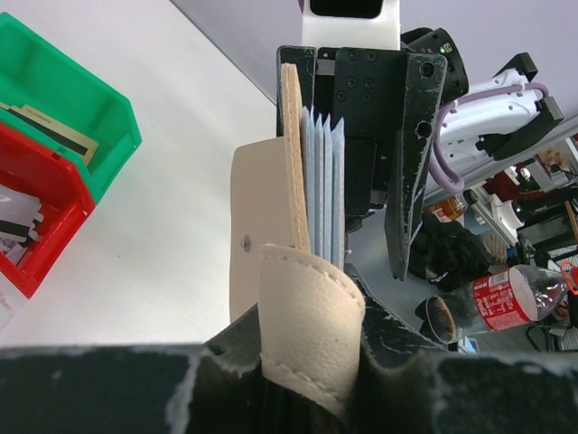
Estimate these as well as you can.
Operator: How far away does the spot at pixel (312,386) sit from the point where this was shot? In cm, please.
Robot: Roughly 7.0 centimetres
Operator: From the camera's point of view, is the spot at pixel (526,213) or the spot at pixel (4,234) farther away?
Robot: The spot at pixel (526,213)
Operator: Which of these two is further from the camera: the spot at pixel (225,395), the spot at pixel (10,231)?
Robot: The spot at pixel (10,231)
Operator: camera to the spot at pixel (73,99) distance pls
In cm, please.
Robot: Roughly 49.4 centimetres
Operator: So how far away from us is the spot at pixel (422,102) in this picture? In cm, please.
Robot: Roughly 20.2 centimetres
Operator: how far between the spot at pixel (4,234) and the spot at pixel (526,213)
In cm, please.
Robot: Roughly 158.4 centimetres
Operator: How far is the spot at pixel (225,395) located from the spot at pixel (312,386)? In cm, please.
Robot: Roughly 4.1 centimetres
